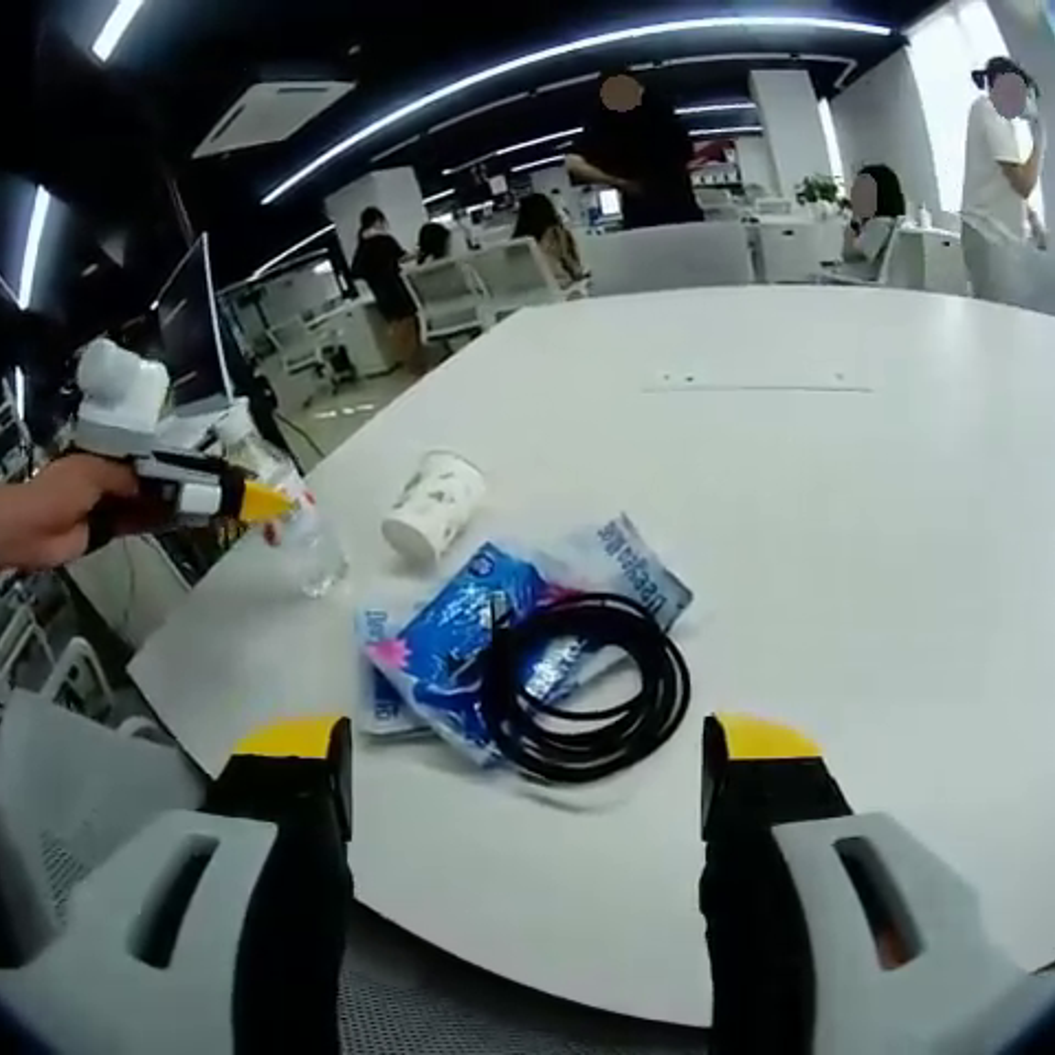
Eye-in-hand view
depth of the cup at (440, 495) 37.4cm.
How wide must the gripper open to fit around the cup at (440, 495)? 5.6cm.
What's the end-to-end length of the cup at (440, 495)? 9.5cm.
What's the camera depth reading for the bottle at (304, 539)? 36.1cm.
